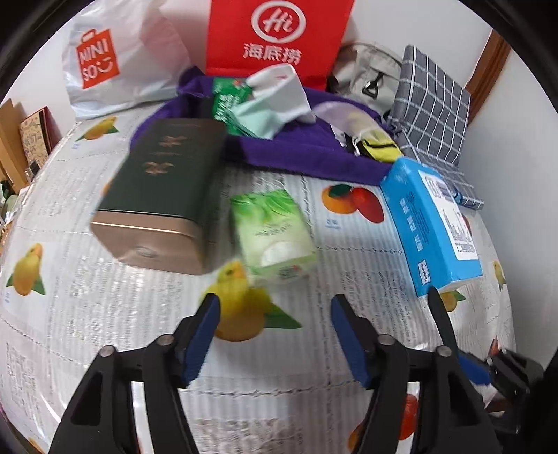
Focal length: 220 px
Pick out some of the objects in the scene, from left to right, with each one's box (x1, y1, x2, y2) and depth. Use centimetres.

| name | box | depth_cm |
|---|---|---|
| dark green box | [90, 118, 227, 274] | 10.8 |
| purple fabric basket | [130, 67, 391, 185] | 20.6 |
| green plastic packet | [212, 77, 252, 136] | 22.9 |
| green tissue pack | [231, 189, 317, 286] | 15.6 |
| yellow black pouch | [355, 127, 403, 163] | 24.8 |
| blue box | [380, 157, 482, 296] | 15.8 |

